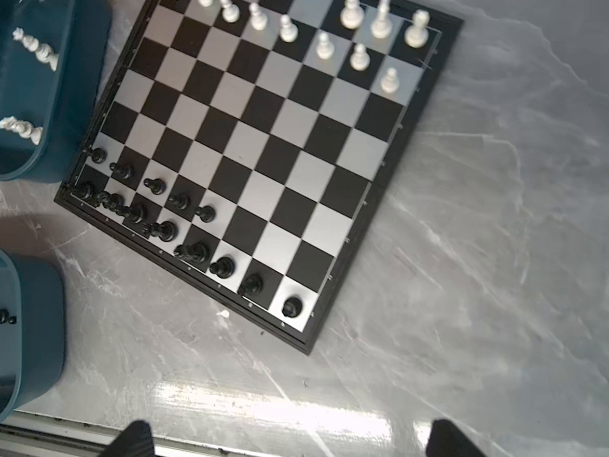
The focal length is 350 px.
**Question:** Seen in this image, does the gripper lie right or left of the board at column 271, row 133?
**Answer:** right

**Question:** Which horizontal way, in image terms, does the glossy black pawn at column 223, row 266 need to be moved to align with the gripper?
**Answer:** right

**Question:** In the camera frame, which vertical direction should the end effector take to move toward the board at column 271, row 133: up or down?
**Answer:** up

